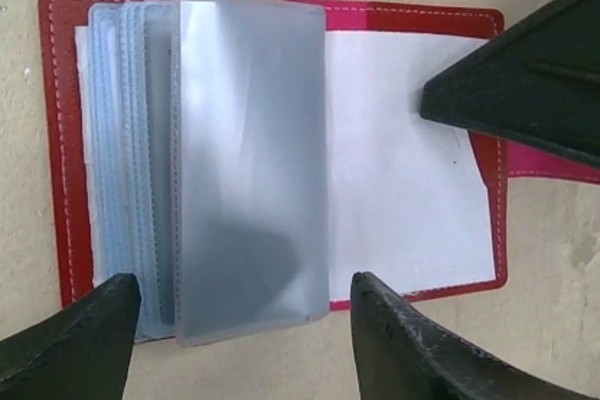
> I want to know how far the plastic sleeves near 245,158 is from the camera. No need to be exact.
16 cm
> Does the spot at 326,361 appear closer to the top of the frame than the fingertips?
nope
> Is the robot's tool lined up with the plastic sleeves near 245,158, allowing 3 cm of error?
yep
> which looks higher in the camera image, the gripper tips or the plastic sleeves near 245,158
the plastic sleeves near 245,158
